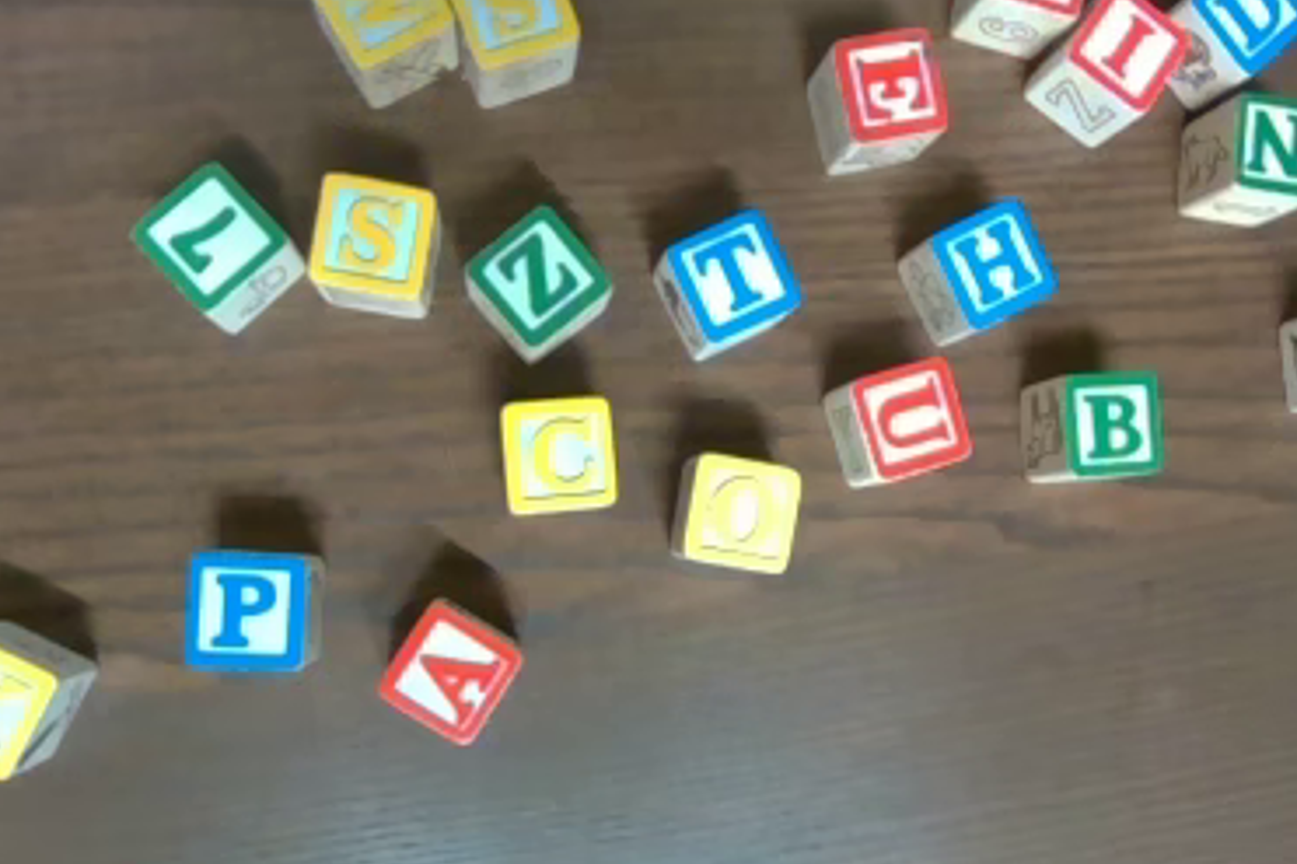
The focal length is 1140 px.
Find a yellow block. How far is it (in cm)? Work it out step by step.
Position in the image: (564, 480)
Endpoints: (553, 399), (564, 511)
Apparent span = √((564 - 553)² + (511 - 399)²) = 113 px
True span ≈ 3.1 cm
Depth = focal length · true span / apparent span = 1140 · 3.1 / 113 = 31.3 cm
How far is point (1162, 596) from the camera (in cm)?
37.0
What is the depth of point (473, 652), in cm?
30.9
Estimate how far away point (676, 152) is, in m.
0.348
